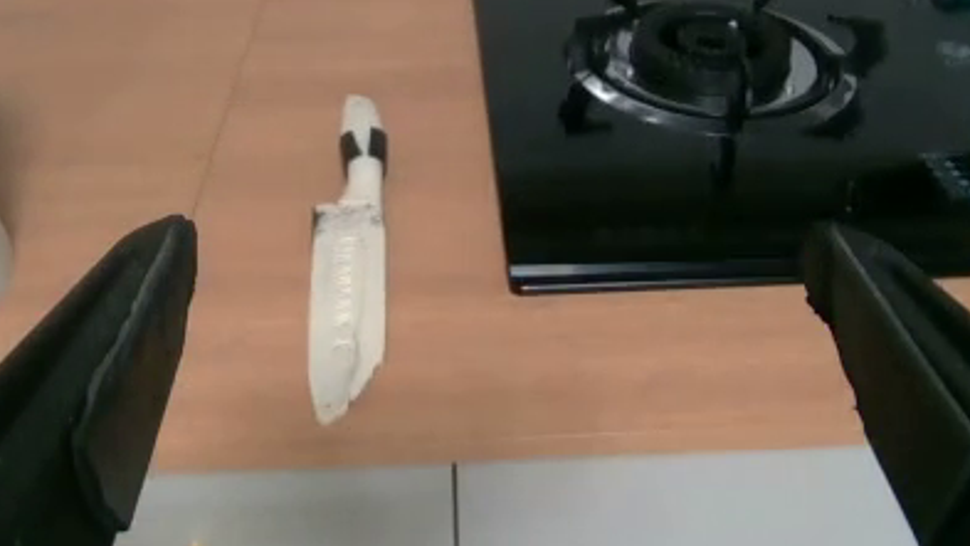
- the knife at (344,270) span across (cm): 4
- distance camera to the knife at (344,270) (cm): 39
